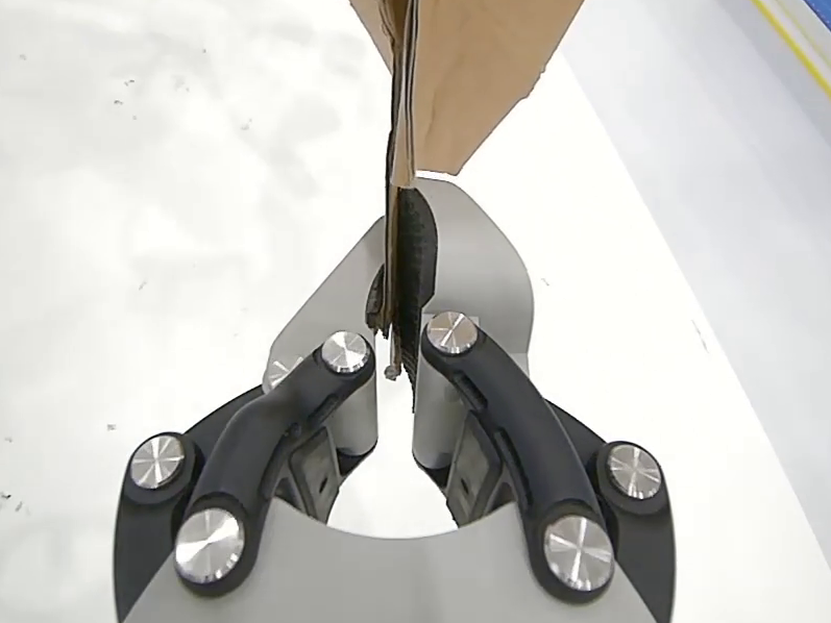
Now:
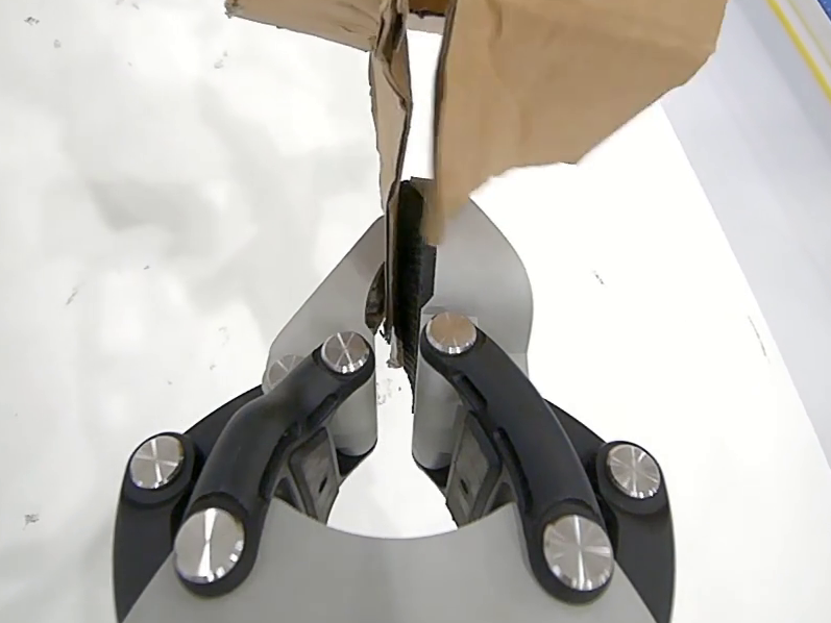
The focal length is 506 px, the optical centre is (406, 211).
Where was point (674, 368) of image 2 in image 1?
[616, 354]
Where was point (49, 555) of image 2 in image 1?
[126, 451]
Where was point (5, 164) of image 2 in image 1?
[106, 196]
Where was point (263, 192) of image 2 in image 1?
[279, 214]
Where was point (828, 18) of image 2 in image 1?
out of view
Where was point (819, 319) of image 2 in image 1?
out of view
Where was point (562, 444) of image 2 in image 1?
on the gripper
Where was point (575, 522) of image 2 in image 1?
on the gripper
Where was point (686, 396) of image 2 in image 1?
[627, 377]
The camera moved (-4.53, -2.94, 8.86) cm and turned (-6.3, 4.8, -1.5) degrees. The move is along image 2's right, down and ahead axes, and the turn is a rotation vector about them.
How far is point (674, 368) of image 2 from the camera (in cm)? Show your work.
Same point in image 1: (616, 354)
Lens distortion: too large to triangulate
Estimated depth ≈ 31.4 cm
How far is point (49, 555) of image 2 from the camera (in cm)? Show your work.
Same point in image 1: (126, 451)
Lens distortion: small
Corrected for the turn = (126, 451) rotated by (6.3, -4.8, 1.5) degrees = (77, 388)
Parallax in y = 388 − 555 = -167 px
Pixels from centre = 388 − 211 = 177 px
Depth = (focal length × move down − pixels from centre × move ahead) ÷ parallax = (506 × (-2.94) − 177 × 8.86) ÷ (-167) = (-1487.64 − 1568.22) ÷ (-167) = -3055.86 ÷ (-167) = 18.3 cm
